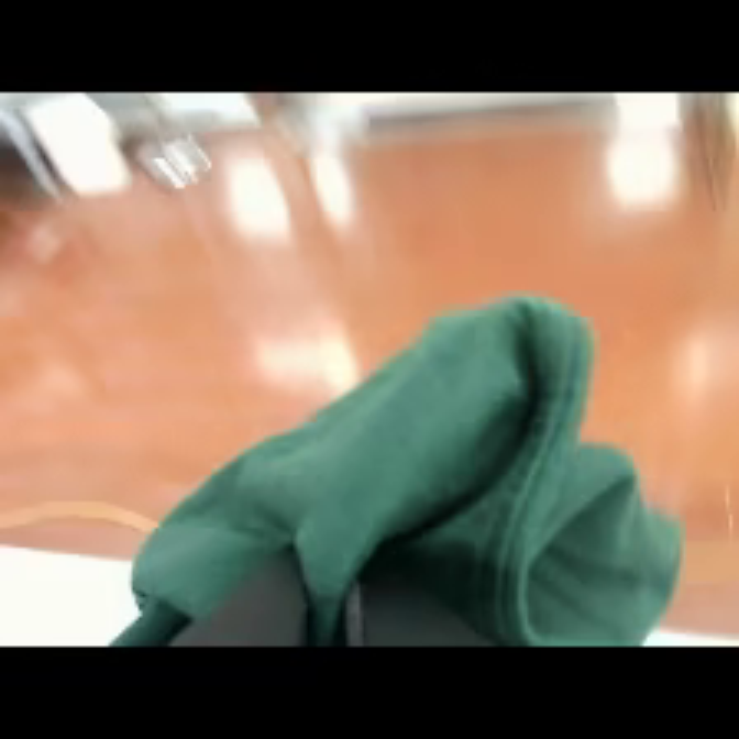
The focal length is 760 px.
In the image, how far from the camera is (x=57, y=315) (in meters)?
0.812

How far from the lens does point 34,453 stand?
0.762 metres

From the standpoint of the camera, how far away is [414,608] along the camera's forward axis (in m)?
0.150

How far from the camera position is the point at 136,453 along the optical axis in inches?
28.63

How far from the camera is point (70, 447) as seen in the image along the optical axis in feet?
2.468

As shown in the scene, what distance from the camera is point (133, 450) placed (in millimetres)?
730

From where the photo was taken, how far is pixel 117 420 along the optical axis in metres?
0.747
